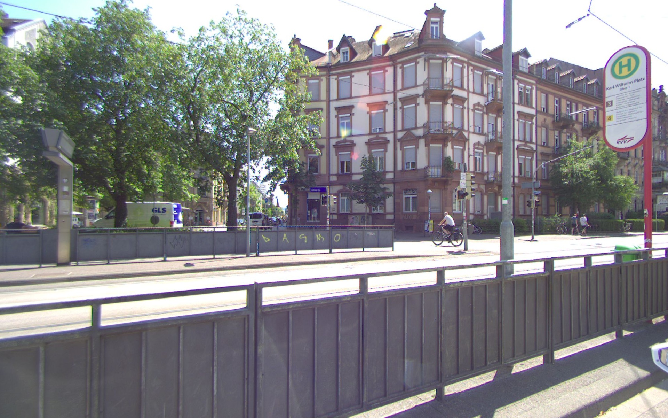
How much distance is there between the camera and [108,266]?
344 inches

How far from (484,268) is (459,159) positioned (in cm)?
2388

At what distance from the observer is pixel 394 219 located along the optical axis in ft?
104

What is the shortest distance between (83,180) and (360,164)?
21.9 metres

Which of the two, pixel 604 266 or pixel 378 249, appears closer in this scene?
pixel 604 266

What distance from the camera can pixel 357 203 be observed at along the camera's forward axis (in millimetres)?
33254

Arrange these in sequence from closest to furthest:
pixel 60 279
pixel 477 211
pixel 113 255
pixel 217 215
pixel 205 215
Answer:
1. pixel 60 279
2. pixel 113 255
3. pixel 477 211
4. pixel 205 215
5. pixel 217 215

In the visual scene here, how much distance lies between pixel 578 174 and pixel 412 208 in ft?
54.1

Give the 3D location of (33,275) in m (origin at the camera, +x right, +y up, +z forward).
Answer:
(-6.60, -1.33, 7.47)

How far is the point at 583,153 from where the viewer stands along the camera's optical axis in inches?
1395

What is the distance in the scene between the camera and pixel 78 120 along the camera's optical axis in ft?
54.6

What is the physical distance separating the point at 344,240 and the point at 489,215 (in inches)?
918

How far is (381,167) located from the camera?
32350mm

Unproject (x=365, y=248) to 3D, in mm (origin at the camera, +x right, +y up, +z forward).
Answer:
(1156, -1415, 13582)

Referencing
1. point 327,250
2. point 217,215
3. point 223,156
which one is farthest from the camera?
point 217,215

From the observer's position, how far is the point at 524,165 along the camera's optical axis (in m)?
36.3

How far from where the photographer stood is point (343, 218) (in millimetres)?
33716

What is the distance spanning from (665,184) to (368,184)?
50283 millimetres

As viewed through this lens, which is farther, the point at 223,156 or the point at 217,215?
the point at 217,215

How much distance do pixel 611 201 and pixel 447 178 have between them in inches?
680

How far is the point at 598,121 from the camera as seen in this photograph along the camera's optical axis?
196 inches

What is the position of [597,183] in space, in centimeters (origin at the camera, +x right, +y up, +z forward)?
(2469, 257, 3246)
